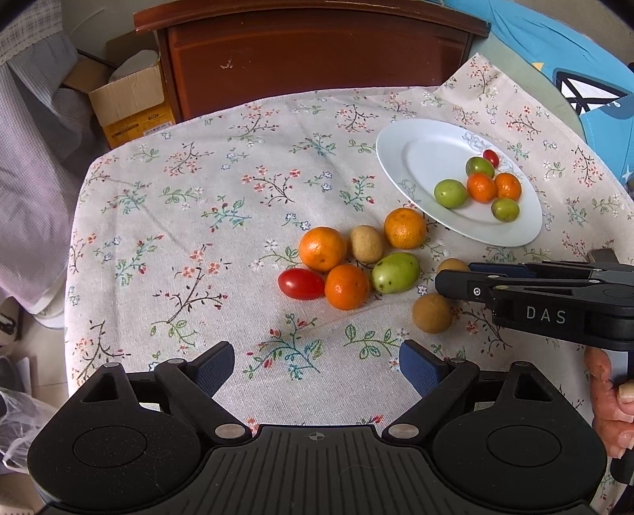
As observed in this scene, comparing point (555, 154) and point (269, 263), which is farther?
point (555, 154)

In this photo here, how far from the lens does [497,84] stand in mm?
330

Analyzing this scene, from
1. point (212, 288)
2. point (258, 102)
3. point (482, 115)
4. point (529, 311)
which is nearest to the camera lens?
point (529, 311)

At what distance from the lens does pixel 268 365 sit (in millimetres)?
177

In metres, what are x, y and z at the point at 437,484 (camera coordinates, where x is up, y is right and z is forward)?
(-0.039, 0.022, 0.041)

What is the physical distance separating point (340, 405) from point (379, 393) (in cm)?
2.5

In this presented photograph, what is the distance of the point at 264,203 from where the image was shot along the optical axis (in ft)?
0.82

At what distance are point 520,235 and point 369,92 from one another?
0.950 ft

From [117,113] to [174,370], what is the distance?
47.0 cm

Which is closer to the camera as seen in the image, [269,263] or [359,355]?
[359,355]

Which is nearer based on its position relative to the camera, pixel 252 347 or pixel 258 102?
pixel 252 347

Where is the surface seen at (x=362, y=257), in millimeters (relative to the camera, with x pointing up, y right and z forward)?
(11, 32, 211)

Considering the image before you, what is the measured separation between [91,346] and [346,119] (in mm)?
353

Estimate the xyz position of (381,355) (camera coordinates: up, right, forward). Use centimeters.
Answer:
(-5.3, 4.1, 18.5)

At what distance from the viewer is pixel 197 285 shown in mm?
203

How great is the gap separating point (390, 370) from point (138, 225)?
0.24 meters

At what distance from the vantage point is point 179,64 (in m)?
0.25

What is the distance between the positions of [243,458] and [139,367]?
15.8 centimetres

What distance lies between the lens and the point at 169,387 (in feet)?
0.25

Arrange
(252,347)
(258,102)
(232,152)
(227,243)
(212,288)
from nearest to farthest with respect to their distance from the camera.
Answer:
1. (252,347)
2. (212,288)
3. (227,243)
4. (232,152)
5. (258,102)

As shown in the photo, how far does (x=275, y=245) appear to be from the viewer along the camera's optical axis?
0.23 m

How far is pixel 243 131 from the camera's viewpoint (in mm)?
306

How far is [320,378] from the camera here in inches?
6.91
